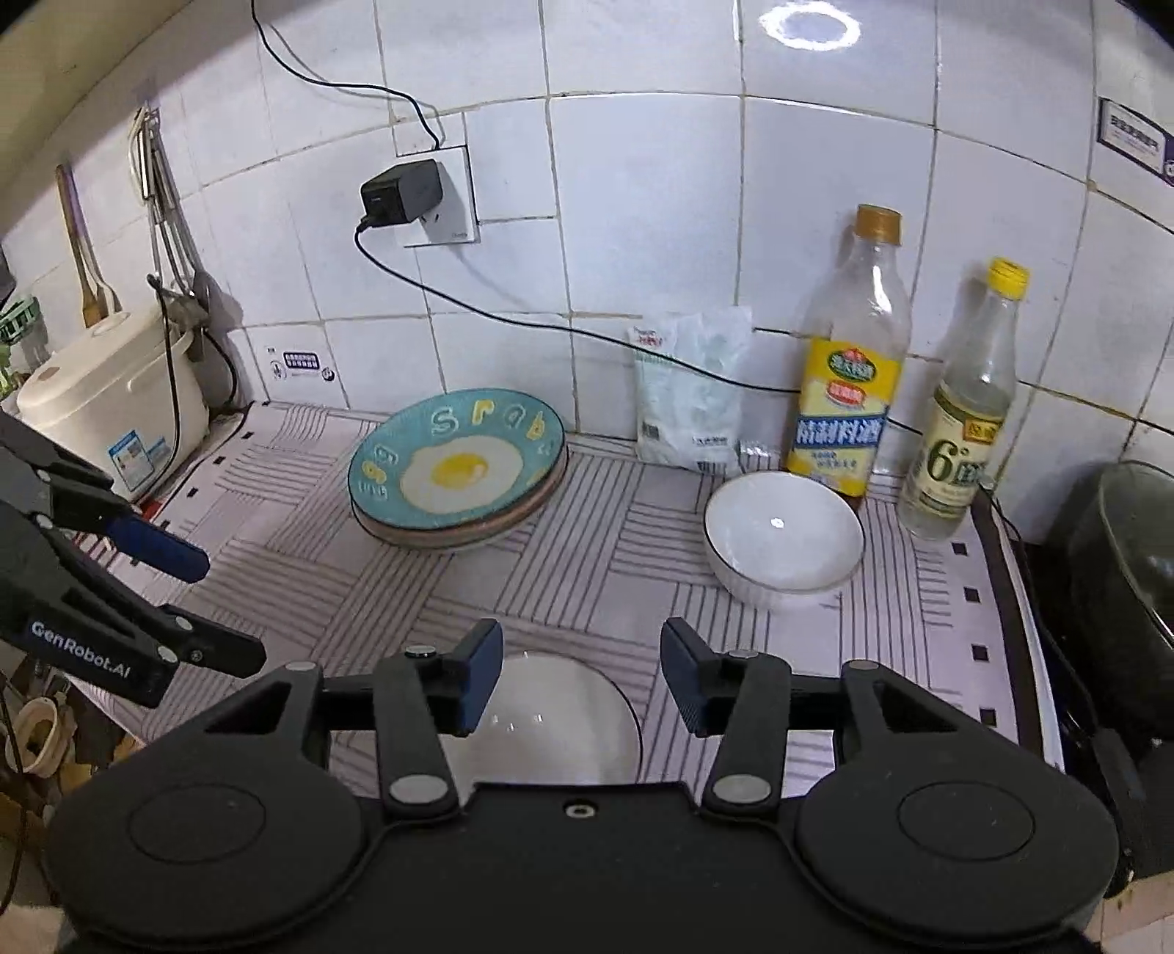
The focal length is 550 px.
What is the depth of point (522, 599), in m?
0.401
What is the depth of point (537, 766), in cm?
30.0
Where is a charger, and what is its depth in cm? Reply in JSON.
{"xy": [400, 193], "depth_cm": 36.2}
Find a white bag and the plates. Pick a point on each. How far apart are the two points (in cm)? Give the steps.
White bag: pixel (690, 397), depth ≈ 43.9 cm
Plates: pixel (459, 467), depth ≈ 49.0 cm
Difference in the image plane ≈ 20.8 cm
Depth difference = 49.0 - 43.9 = 5.1 cm
Total distance = sqrt(difference in the image plane^2 + depth difference^2) = sqrt(20.8^2 + 5.1^2) = 21.4 cm
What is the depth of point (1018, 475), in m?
0.420
